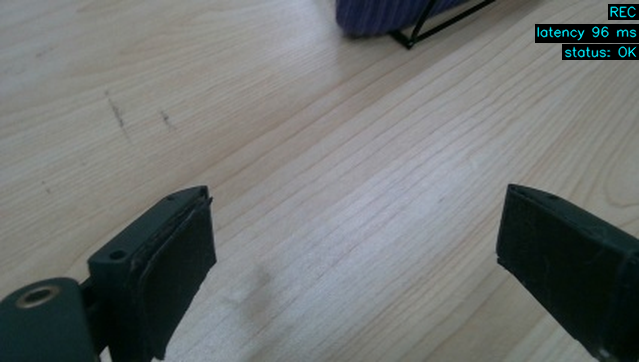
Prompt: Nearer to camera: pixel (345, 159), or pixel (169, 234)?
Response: Pixel (169, 234).

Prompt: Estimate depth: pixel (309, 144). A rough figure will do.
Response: 167 millimeters.

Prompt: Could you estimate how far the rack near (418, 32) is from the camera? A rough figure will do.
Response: 191 millimeters.

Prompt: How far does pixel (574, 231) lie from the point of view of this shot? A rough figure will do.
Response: 70 millimeters.

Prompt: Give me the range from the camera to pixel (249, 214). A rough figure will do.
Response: 150 millimeters.

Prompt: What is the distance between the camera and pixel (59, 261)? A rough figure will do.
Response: 142 millimeters.

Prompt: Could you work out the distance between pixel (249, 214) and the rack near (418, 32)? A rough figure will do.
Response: 142 millimeters.

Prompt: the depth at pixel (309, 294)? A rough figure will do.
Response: 134 millimeters.

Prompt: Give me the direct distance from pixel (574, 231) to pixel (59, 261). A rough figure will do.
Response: 185 millimeters.

